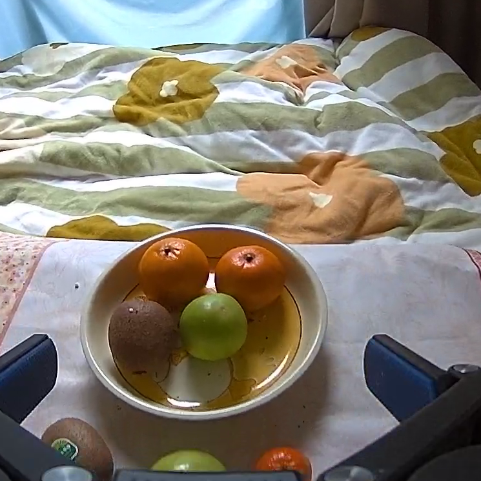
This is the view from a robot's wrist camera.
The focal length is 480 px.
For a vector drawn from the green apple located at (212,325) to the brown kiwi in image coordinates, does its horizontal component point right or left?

left

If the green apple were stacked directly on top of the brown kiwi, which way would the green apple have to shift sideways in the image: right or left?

left

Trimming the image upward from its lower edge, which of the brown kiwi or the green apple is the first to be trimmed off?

the brown kiwi

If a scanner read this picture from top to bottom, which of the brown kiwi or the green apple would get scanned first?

the green apple

